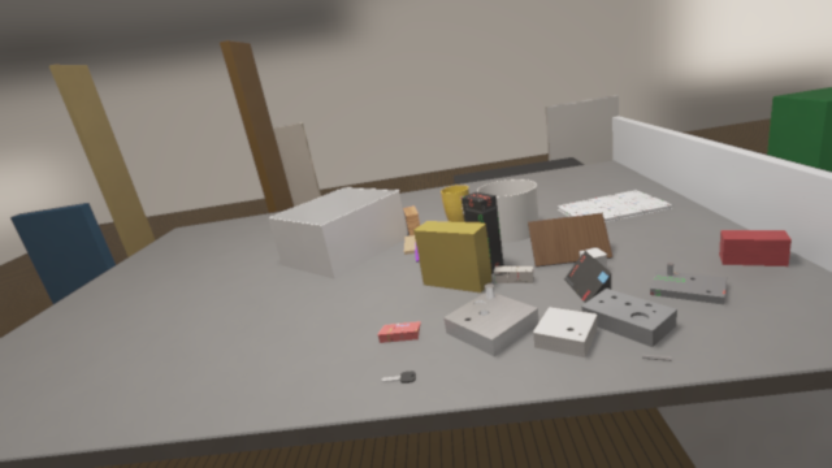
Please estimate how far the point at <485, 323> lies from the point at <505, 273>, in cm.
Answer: 17.4
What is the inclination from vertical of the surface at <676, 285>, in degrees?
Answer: 88
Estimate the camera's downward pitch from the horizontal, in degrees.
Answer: 20
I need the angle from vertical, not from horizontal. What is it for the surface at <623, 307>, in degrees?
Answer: 88
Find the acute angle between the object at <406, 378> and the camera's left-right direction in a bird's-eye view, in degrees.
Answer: 3
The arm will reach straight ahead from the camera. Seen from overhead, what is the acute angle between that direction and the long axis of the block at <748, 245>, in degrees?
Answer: 61
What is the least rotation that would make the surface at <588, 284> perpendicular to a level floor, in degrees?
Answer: 40
